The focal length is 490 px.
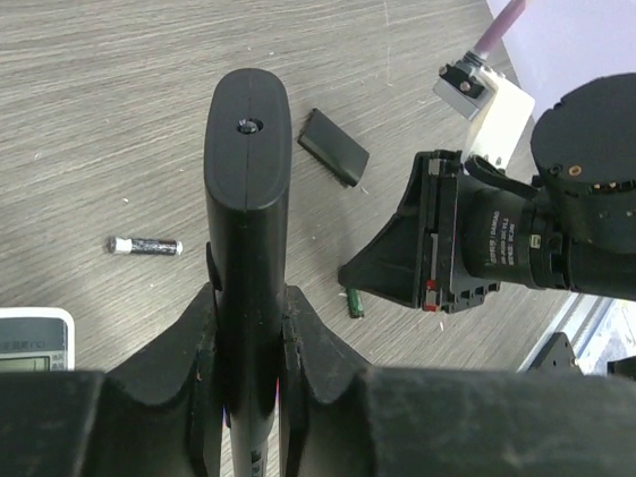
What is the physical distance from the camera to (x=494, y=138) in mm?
317

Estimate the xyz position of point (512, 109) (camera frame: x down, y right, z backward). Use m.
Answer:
(-0.080, 0.118, -0.317)

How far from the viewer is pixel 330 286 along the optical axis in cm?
37.9

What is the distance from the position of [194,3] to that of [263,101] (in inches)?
12.02

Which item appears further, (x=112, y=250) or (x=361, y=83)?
(x=361, y=83)

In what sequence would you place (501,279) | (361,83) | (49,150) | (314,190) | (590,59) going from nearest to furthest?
(49,150)
(501,279)
(314,190)
(361,83)
(590,59)

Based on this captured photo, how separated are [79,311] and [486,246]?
232 mm

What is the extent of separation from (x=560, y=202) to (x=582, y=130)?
3.2 cm

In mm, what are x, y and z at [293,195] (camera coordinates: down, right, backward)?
(-33, -20, -371)

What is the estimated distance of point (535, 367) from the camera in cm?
55.0

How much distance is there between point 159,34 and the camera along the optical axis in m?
0.318

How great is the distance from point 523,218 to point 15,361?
27.1 cm

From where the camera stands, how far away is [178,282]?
0.961 feet

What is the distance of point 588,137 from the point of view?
21.1cm

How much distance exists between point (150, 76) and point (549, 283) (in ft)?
0.881

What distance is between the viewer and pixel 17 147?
243mm

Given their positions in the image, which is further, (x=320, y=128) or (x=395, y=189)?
(x=395, y=189)

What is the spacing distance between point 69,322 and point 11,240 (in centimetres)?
5.2

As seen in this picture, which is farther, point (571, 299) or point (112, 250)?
point (571, 299)

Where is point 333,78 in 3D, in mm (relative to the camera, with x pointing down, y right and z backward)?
(-139, 12, -430)

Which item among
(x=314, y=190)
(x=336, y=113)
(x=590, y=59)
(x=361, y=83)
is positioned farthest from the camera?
(x=590, y=59)

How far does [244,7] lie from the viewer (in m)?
0.375

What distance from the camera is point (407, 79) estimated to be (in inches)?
19.89
